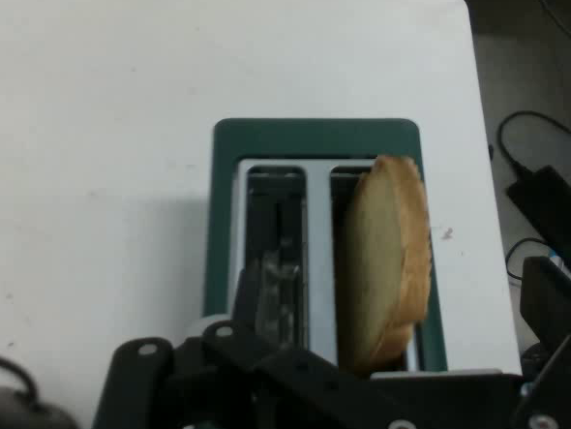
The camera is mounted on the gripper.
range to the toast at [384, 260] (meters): 0.299
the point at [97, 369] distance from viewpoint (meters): 0.463
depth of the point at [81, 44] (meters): 0.612
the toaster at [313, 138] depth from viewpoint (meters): 0.367
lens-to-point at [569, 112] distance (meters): 1.339
